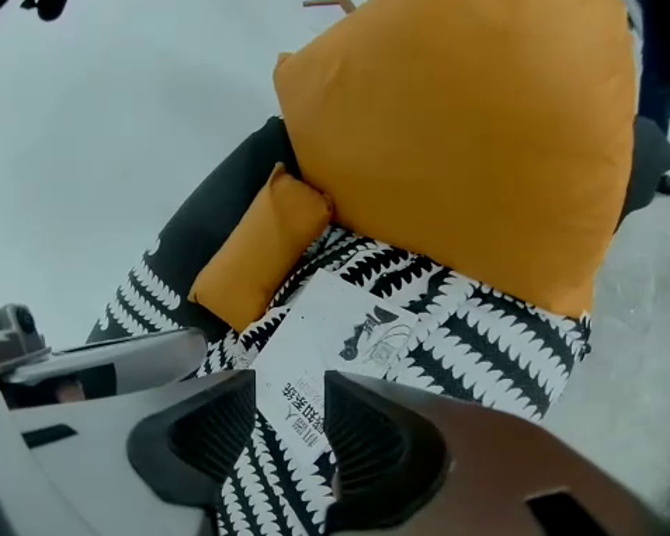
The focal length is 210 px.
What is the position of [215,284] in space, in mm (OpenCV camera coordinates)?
(-227, 32, 364)

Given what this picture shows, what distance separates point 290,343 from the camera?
33.8cm

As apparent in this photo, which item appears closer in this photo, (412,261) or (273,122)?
(412,261)

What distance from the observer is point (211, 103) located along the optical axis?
37.8cm

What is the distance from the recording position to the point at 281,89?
315mm

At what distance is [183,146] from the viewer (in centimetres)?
38.6

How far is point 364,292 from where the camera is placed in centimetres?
34.1

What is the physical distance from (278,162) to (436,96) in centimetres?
37.6

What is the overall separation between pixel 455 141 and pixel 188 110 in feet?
1.800

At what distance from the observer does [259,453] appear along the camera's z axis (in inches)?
9.91

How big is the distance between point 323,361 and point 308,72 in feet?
1.441

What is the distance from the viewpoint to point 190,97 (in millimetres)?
342

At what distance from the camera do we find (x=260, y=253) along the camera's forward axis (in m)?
0.368

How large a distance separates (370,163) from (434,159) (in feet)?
0.296

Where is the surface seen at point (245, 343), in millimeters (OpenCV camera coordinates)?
(-170, 149, 374)

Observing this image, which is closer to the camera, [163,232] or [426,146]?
[426,146]

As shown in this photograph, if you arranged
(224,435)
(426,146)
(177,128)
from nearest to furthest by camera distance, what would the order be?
(224,435) < (426,146) < (177,128)

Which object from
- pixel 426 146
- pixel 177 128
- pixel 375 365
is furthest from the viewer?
pixel 177 128

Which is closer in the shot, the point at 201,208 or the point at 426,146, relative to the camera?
the point at 426,146

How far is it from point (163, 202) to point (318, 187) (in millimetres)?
397

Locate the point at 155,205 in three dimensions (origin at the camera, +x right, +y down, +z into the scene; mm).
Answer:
(-446, -162, 403)

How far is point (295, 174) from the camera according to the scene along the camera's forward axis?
0.450 meters

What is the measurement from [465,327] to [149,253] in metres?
0.635
